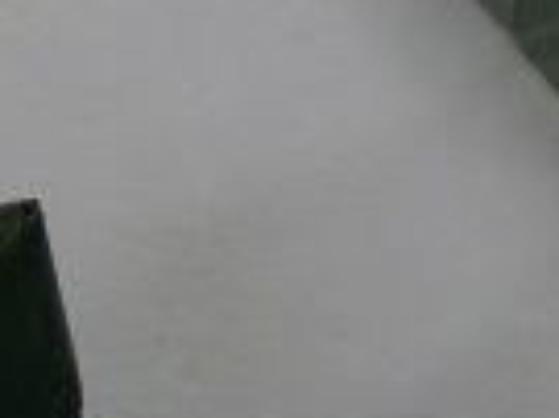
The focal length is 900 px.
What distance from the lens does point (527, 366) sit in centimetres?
20.4

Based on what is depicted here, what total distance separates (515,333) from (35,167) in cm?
13.0

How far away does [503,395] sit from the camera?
0.20 meters

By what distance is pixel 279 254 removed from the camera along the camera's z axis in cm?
22.9

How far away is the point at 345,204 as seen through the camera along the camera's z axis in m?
0.24

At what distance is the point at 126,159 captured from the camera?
0.819 feet

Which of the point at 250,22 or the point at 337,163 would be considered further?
the point at 250,22

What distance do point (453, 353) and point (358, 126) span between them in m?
0.07

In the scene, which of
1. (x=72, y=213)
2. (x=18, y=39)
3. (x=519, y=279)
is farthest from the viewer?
(x=18, y=39)

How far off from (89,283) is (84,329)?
0.50 inches

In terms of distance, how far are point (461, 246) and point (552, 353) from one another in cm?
3.7

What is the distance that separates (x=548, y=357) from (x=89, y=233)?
4.59 inches

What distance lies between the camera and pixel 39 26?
282 mm

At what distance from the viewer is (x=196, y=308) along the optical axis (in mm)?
221

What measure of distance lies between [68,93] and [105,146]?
0.88 inches

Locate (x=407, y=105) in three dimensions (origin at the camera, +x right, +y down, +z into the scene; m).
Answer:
(0.037, -0.029, 0.256)

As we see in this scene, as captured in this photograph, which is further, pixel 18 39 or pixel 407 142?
pixel 18 39

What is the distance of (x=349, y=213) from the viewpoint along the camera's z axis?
235 millimetres

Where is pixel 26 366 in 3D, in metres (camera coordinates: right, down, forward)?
(-0.023, 0.015, 0.088)

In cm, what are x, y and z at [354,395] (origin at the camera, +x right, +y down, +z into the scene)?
(1.7, 4.2, 20.3)

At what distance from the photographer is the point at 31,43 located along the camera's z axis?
0.910 feet

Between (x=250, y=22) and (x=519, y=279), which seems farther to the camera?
(x=250, y=22)

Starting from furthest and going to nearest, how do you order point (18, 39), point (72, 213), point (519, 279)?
1. point (18, 39)
2. point (72, 213)
3. point (519, 279)
